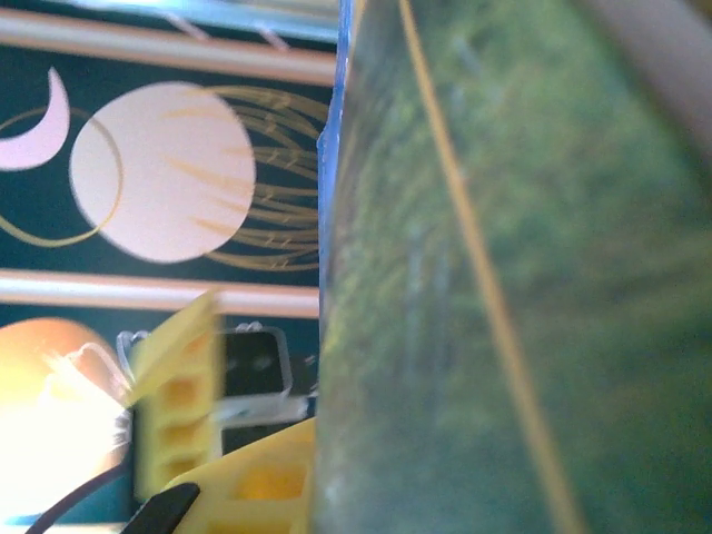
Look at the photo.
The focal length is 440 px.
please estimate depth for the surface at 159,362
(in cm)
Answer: around 12.9 centimeters
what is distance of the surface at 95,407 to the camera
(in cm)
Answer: around 60.6 centimeters
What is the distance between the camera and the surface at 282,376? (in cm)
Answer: around 22.9 centimeters
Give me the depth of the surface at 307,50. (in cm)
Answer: around 65.3 centimeters
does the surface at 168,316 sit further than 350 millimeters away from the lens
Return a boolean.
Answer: true
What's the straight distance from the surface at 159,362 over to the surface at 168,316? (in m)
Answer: around 0.545 meters
